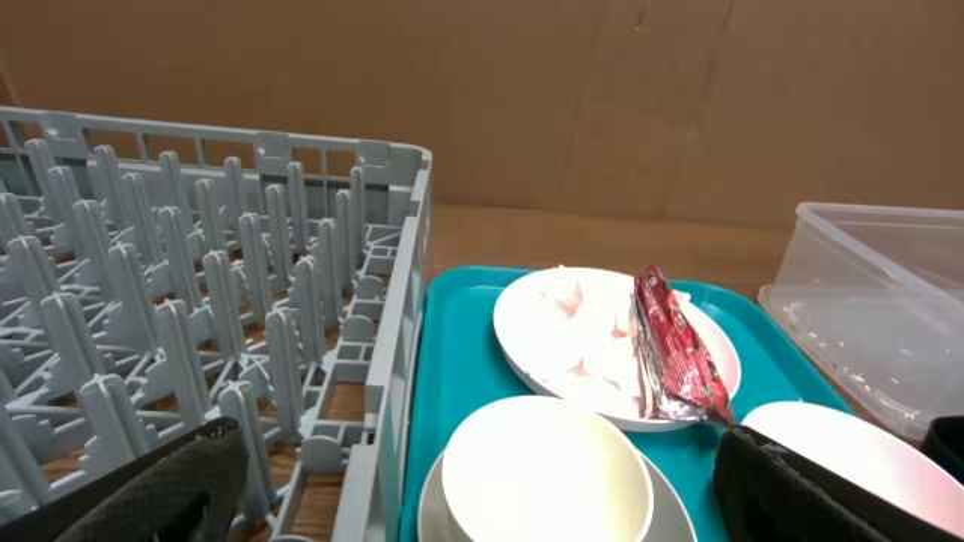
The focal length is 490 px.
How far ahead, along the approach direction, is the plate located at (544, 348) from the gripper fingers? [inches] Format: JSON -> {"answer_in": 9}
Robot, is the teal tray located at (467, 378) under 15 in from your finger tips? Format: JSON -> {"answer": true}
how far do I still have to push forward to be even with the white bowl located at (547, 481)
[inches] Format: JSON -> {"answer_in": 2}
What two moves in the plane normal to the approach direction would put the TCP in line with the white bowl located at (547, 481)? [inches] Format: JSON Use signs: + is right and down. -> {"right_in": 1, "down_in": 3}
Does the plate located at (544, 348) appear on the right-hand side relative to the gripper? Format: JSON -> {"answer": true}
